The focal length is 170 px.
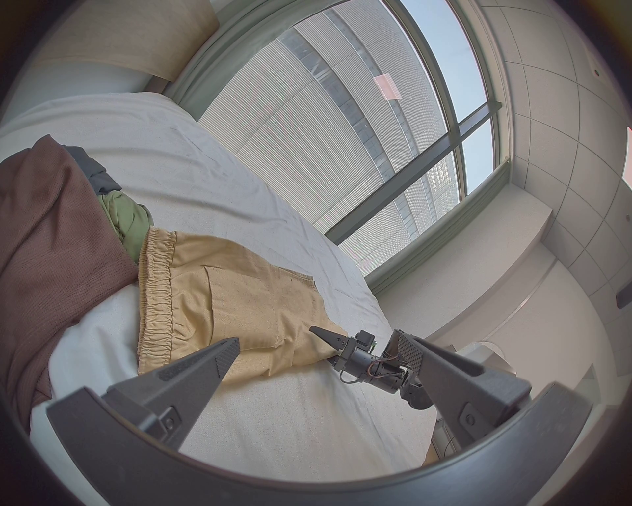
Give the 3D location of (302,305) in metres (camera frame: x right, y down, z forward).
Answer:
(-0.034, 0.130, 0.415)

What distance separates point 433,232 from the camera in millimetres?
1677

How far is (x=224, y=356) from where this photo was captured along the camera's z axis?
7.3 cm

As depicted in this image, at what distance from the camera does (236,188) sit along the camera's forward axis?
0.57 meters

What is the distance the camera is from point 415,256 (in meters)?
1.84

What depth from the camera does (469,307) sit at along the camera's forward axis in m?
1.51

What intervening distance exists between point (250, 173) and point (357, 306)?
89.6 centimetres

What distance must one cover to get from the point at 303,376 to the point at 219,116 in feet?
4.09

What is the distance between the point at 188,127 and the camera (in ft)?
1.73

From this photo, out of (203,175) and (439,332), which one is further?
(439,332)

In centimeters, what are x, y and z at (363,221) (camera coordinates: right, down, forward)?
(42.3, -28.0, 146.1)

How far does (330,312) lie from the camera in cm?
54.7

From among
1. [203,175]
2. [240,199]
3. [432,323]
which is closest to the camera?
[203,175]

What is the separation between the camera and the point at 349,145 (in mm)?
1117

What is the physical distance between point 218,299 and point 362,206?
147.4cm

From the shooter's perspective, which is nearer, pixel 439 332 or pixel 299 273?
pixel 299 273

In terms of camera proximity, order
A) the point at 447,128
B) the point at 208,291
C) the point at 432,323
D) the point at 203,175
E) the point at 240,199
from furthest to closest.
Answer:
1. the point at 432,323
2. the point at 447,128
3. the point at 240,199
4. the point at 203,175
5. the point at 208,291

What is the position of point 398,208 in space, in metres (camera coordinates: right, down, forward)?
(0.791, -0.430, 1.512)

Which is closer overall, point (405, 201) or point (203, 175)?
point (203, 175)

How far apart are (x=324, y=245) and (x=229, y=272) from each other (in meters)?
0.88

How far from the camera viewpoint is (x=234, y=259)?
0.849 feet

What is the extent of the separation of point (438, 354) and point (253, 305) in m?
0.25

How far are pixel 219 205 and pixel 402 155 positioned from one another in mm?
1527
